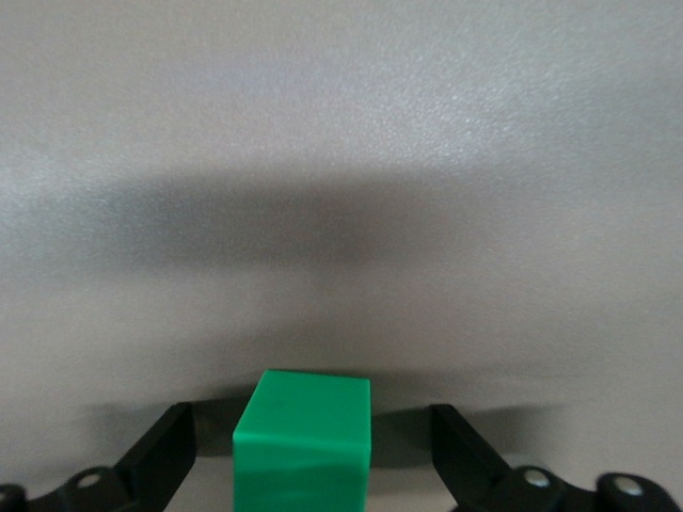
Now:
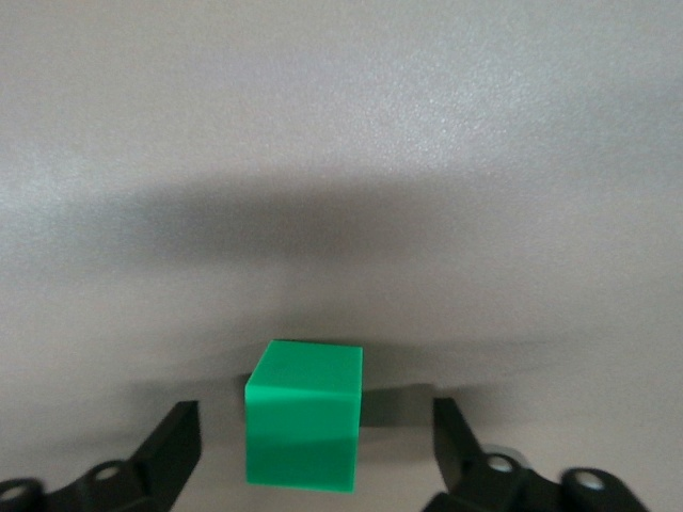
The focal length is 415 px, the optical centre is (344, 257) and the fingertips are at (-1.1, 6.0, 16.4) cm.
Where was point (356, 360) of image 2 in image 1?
[364, 396]
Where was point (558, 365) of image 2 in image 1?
[579, 388]
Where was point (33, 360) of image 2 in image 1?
out of view
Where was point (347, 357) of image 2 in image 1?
[353, 392]
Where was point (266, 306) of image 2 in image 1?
[255, 322]
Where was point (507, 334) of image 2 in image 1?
[520, 353]
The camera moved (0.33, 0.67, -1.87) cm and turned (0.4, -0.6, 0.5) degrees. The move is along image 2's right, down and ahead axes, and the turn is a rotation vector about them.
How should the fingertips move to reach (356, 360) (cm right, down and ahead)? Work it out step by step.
Match in image 1: (364, 396)
Lens distortion: small
With the camera's turn undone = (364, 396) rotated by (-0.4, 0.6, -0.5) degrees = (370, 399)
Parallax in y = 399 - 360 = 39 px
Pixels from centre = 399 - 257 = 142 px
Depth = (focal length * move down - pixels from centre * move ahead) / parallax = (415 * 0.67 - 142 * (-1.87)) / 39 = (278.05 - (-265.54)) / 39 = 543.59 / 39 = 13.9 cm
Right of the camera = (x - centre x) * depth / focal length = (356 - 344) * 13.9 / 415 = 0.4 cm
Down from the camera = (y - centre y) * depth / focal length = (360 - 257) * 13.9 / 415 = 3.4 cm
Offset = (right, down, depth) - fingertips = (0.4, 3.4, 13.9) - (-1.1, 6.0, 16.4) = (1.5, -2.6, -2.5) cm
Between the fingers? no
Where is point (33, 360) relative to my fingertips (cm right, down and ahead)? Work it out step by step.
Match in image 1: out of view, so can't triangulate
Depth: about 16.1 cm
Right of the camera = (x - centre x) * depth / focal length = (33 - 344) * 16.1 / 415 = -12.1 cm
Down from the camera = (y - centre y) * depth / focal length = (360 - 257) * 16.1 / 415 = 4.0 cm
Offset = (right, down, depth) - fingertips = (-12.1, 4.0, 16.1) - (-1.1, 6.0, 16.4) = (-11.0, -2.0, -0.3) cm
Between the fingers? no
